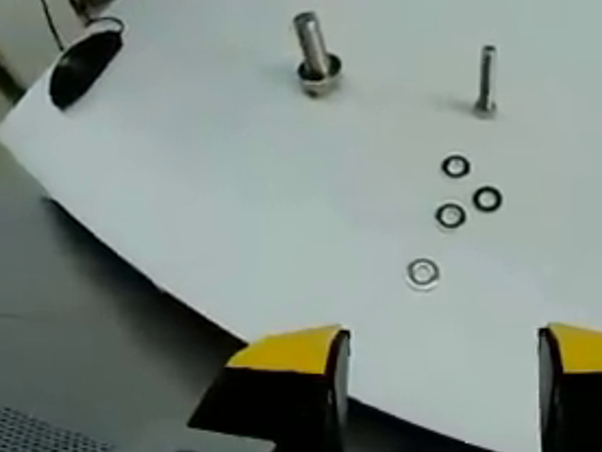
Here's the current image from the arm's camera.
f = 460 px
**the depth at the thin stud at pixel (485, 79) in m? Just the number.**
0.277

**dist point (218, 270) to point (107, 42) in m? Just the number.**
0.339

**Give me the depth of point (107, 42). (Unit: m) Just the number.**
0.480

**Need to know the nearer one: point (429, 285) or point (548, 42).**
point (429, 285)

**Depth of point (218, 270) from the viewer in m? Just the number.**
0.308

**camera to point (348, 294) distance pls
(Unit: m) Just the number.**
0.274

